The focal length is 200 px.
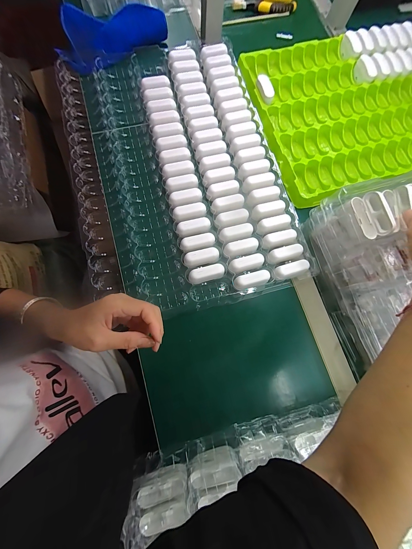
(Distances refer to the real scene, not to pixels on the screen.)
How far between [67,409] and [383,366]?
34.7 centimetres

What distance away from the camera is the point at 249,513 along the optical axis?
15.6 cm

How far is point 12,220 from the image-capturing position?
2.483 ft

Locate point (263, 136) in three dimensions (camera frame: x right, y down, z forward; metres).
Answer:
(0.119, -0.287, 0.424)

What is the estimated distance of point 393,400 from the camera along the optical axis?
174mm

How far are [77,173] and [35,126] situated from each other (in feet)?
3.12

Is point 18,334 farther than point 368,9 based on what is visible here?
No

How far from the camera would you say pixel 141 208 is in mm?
403

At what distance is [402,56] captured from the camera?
47.8cm

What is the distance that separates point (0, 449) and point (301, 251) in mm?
432

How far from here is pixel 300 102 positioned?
45.3 cm

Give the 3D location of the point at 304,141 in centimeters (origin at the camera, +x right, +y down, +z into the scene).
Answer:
(21.5, -29.0, 44.6)

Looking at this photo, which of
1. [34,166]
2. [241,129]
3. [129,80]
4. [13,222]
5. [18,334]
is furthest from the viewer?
[34,166]

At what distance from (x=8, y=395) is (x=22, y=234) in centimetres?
90.1

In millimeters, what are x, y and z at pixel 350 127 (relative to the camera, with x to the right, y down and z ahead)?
(320, -325, 452)

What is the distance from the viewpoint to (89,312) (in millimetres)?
240

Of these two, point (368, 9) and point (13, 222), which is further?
point (13, 222)

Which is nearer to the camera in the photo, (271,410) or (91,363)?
(271,410)

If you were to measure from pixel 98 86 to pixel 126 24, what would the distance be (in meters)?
0.17

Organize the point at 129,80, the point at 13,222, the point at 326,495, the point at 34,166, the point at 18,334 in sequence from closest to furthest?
the point at 326,495 < the point at 18,334 < the point at 129,80 < the point at 13,222 < the point at 34,166

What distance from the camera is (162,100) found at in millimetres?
427

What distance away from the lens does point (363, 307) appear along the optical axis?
35.0 centimetres

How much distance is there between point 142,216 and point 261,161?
0.853 feet
